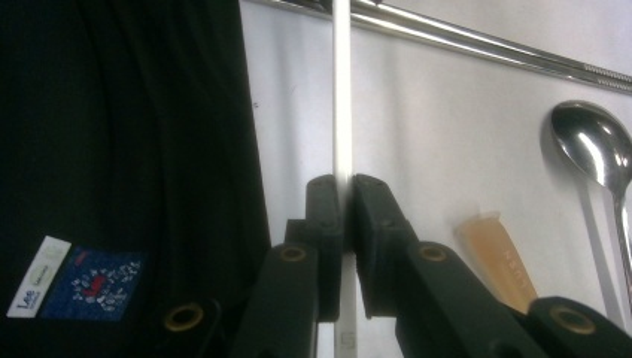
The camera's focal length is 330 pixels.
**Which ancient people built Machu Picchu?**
The Inca.

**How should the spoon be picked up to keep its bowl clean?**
Grip it by the handle.

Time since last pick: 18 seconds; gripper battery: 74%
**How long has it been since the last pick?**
It has been 18 seconds since the last pick.

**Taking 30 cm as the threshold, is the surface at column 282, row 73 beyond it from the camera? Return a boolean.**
False

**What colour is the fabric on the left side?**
Black.

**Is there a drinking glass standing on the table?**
No, there isn't.

